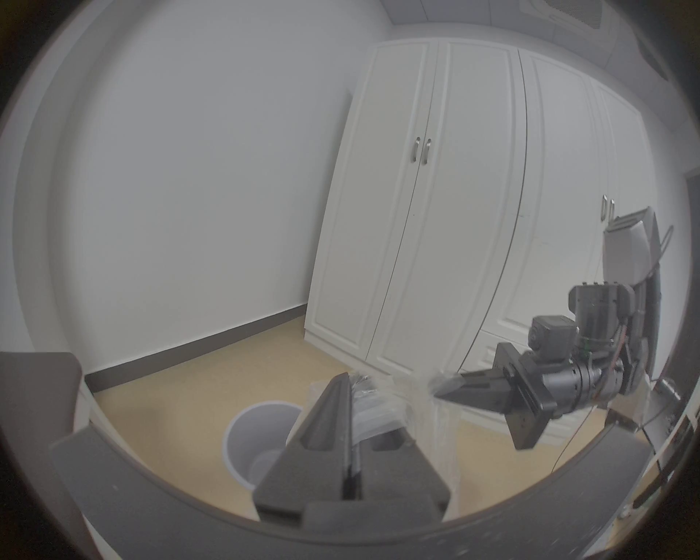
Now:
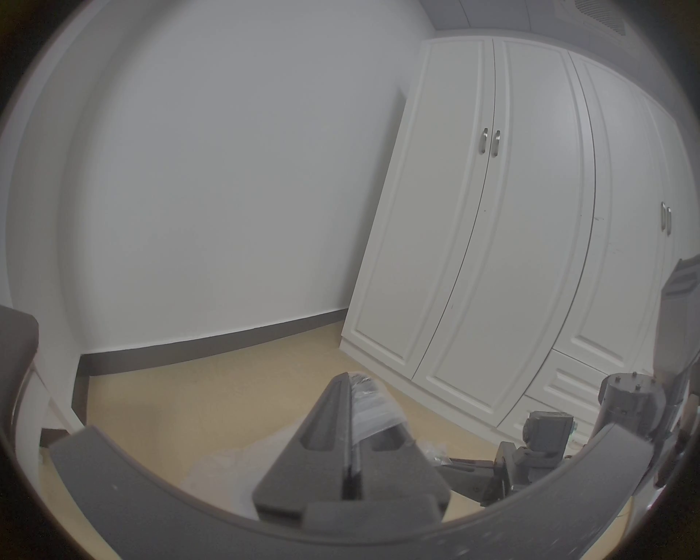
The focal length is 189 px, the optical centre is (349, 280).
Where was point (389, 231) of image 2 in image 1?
[335, 236]
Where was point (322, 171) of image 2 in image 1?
[273, 186]
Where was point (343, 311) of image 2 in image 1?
[303, 306]
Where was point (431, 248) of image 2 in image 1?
[369, 249]
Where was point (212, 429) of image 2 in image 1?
[204, 417]
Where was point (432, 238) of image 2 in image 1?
[370, 241]
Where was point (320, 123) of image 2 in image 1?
[267, 141]
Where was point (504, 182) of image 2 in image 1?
[431, 188]
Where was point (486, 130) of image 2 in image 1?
[418, 139]
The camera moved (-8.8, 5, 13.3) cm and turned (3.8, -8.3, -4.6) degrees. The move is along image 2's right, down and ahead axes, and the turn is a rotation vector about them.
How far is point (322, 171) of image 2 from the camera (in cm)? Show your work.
In image 1: (273, 186)
Lens distortion: too large to triangulate
Estimated depth ≈ 73.0 cm
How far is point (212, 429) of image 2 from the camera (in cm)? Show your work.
In image 1: (204, 417)
Lens distortion: too large to triangulate
Estimated depth ≈ 36.1 cm
